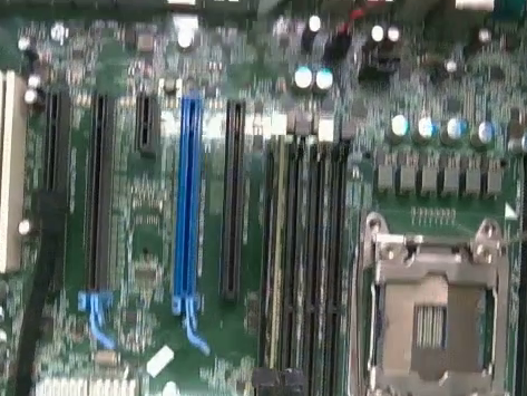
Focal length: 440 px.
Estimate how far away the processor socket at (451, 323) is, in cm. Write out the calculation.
Actual size ~ 7.5 cm
Opposite edges: (351, 318), (506, 327)
Apparent size = sqrt((506 - 351)**2 + (327 - 318)**2) = 155 px
Distance from the camera = focal length * actual size / apparent size = 440 * 7.5 / 155 = 21.3 cm
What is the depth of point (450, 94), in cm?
21.0
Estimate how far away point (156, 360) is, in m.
0.204
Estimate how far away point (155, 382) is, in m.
0.205
